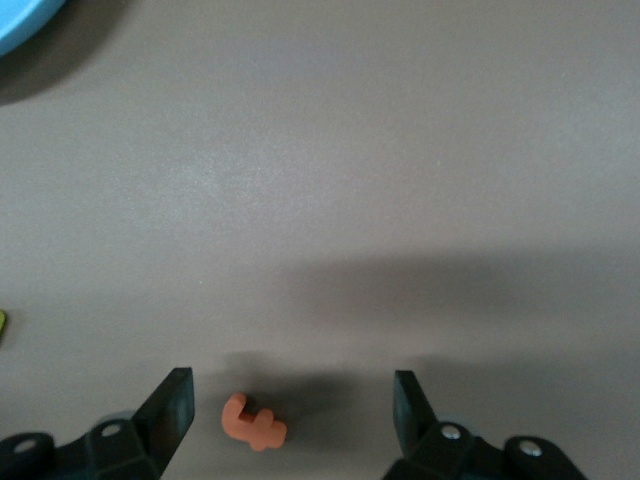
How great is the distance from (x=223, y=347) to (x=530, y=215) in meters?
0.154

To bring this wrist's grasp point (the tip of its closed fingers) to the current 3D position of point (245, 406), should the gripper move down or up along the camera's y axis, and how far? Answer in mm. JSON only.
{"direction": "down", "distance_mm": 19}

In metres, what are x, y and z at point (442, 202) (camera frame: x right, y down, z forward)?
(0.054, -0.018, 0.175)

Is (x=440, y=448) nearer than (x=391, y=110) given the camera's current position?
Yes

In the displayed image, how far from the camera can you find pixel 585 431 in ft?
0.570

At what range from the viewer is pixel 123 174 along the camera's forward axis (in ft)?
0.603

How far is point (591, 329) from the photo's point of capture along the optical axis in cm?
17.2

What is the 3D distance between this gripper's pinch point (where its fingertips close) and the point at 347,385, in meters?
0.029

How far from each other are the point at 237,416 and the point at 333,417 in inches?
1.75

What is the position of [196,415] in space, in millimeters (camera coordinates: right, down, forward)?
(-61, 84, 186)

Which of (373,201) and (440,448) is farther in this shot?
(373,201)

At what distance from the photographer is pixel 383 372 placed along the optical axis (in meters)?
0.179

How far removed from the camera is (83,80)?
184 mm

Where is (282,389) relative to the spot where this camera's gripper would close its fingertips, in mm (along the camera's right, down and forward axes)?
(-8, 10, 19)

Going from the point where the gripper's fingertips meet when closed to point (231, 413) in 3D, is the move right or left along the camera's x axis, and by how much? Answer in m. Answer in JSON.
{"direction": "left", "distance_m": 0.031}

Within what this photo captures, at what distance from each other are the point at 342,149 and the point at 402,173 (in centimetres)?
2.9

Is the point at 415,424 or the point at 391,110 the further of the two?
the point at 391,110

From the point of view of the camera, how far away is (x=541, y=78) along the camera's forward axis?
170 mm

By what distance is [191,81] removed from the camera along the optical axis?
0.181 meters

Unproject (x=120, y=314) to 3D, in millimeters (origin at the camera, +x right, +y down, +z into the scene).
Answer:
(-98, 35, 186)

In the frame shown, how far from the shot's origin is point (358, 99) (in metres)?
0.176

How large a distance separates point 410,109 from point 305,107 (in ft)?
0.157

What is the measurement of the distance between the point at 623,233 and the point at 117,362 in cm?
24.2

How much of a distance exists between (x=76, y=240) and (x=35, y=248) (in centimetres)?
2.2

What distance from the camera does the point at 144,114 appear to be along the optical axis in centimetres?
18.2
